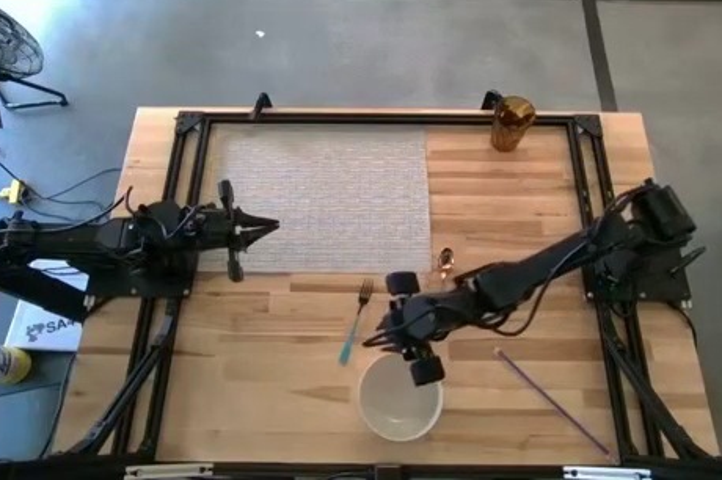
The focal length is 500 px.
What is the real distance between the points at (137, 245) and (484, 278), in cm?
58.2
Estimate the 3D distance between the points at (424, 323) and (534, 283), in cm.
16.6
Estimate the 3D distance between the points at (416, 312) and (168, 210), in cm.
42.8
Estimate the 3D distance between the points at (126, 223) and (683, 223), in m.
0.87
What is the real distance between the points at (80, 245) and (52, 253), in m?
0.08
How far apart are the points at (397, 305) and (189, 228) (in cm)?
38.7
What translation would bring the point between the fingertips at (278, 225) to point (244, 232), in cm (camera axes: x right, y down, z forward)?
-5.3, 1.2, -4.0
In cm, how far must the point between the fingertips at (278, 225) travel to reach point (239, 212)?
7.6
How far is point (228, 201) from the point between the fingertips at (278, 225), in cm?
10.2
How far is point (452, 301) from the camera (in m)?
0.71
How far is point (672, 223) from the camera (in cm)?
66.5
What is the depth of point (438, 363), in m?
0.82
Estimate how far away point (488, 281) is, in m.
0.74
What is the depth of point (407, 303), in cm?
85.6
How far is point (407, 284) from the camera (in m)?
0.86
